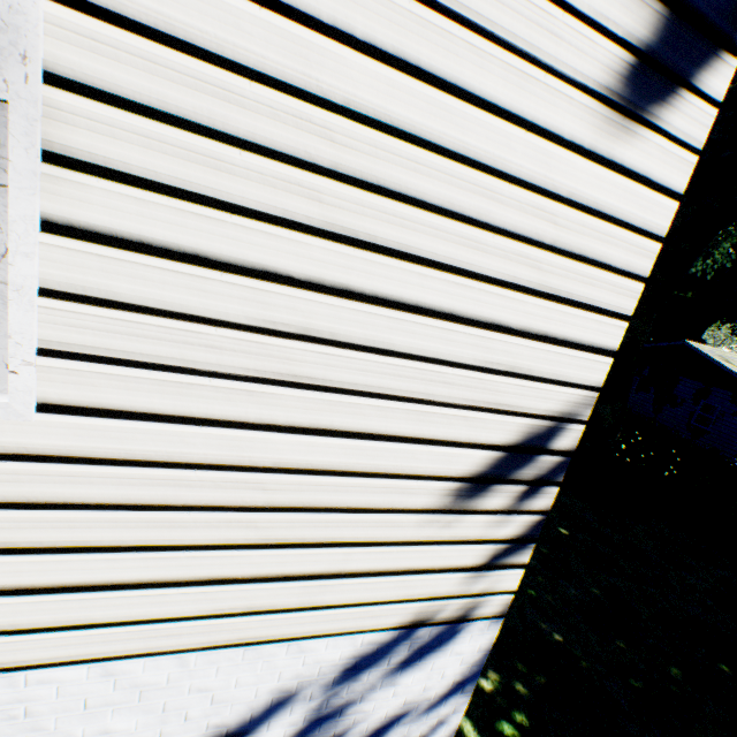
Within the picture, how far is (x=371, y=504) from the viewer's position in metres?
1.51

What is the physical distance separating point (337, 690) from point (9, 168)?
236cm

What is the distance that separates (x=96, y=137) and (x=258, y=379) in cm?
75

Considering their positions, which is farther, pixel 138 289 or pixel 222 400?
pixel 222 400

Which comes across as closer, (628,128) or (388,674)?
(628,128)

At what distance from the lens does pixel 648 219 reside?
1.48 metres

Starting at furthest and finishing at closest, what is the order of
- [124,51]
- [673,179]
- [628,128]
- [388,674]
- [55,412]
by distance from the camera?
[388,674], [673,179], [628,128], [55,412], [124,51]

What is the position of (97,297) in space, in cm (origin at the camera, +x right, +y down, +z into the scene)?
(-75, -20, 102)

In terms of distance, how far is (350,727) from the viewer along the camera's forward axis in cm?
192

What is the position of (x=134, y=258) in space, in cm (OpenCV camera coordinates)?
(-64, -30, 101)

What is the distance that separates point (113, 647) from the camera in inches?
54.0

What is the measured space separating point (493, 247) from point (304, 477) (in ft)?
3.57

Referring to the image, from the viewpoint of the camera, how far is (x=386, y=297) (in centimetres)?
126

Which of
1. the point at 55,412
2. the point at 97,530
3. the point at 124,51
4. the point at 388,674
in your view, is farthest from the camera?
the point at 388,674

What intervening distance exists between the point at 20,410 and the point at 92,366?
22 cm

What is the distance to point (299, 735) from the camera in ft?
6.00

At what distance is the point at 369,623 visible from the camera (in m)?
1.73

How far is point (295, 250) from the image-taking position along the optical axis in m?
1.13

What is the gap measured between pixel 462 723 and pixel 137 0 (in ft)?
22.4

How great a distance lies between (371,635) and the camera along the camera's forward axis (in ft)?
5.75

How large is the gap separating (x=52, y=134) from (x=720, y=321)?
53.9 metres

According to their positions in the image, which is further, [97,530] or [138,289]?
[97,530]

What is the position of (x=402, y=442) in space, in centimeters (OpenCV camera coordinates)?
(13, 29, 146)
